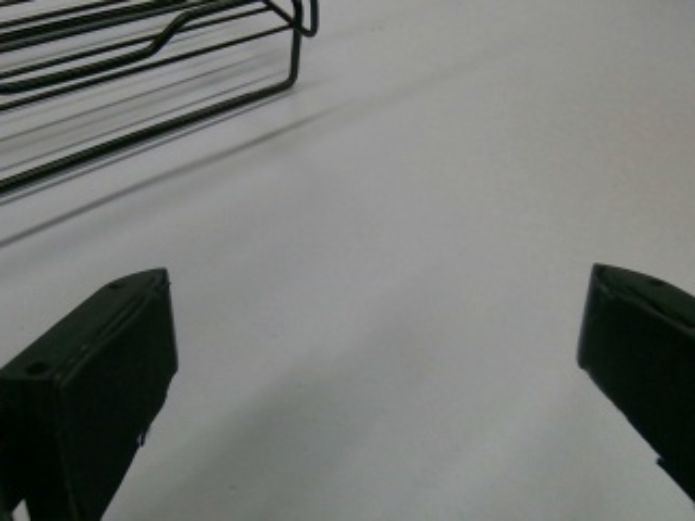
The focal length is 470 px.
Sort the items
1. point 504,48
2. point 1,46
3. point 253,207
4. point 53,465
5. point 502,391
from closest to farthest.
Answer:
point 53,465 < point 502,391 < point 253,207 < point 1,46 < point 504,48

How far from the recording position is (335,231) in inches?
7.14

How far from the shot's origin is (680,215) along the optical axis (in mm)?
209

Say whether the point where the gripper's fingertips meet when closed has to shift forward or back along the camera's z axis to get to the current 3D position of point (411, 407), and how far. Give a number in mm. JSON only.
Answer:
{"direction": "forward", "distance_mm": 29}

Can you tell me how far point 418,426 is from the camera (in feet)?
0.457

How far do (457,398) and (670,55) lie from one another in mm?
285

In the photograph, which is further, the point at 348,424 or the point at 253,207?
the point at 253,207

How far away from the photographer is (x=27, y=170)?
0.183 metres

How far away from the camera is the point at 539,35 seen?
0.300 meters

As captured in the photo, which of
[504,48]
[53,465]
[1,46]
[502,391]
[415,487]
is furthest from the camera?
[504,48]

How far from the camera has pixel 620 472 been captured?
138 mm

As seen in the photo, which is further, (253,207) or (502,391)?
(253,207)

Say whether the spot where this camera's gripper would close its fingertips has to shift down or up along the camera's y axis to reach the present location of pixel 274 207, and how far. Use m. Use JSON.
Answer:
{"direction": "up", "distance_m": 0.029}

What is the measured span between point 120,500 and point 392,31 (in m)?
0.272

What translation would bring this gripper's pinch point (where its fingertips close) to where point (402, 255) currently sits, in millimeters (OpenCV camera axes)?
(16, -10, 64)

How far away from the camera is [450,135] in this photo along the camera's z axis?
0.742 ft

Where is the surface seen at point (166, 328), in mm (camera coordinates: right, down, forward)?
(-34, 13, 87)

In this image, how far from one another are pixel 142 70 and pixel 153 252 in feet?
0.386

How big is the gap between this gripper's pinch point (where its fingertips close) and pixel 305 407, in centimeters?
4.7

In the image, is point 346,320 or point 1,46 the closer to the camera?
point 346,320

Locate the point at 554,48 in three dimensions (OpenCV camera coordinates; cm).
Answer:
(12.6, -12.9, 29.1)

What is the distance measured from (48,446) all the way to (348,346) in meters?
0.102

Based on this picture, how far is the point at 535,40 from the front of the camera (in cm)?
29.5

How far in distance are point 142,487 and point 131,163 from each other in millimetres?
127

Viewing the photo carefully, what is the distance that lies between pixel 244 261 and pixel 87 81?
0.134m

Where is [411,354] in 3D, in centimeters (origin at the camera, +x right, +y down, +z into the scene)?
(2.1, 3.1, 15.3)

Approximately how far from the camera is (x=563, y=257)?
187 mm
